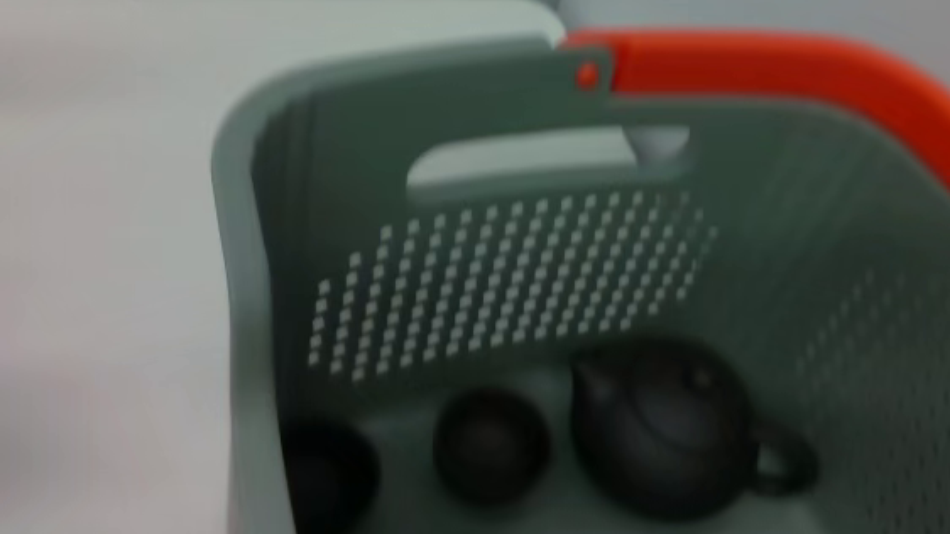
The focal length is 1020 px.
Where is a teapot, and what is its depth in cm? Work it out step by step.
Position in the image: (670, 436)
Edge pixels: (666, 339), (711, 512)
Apparent size = √((711 − 666)² + (512 − 339)²) = 179 px
Physical size ≈ 7.1 cm
Depth = focal length × physical size ÷ apparent size = 1020 × 7.1 ÷ 179 = 40.5 cm
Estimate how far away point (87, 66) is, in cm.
53.1
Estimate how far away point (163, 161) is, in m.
0.50
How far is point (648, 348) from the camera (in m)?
0.42
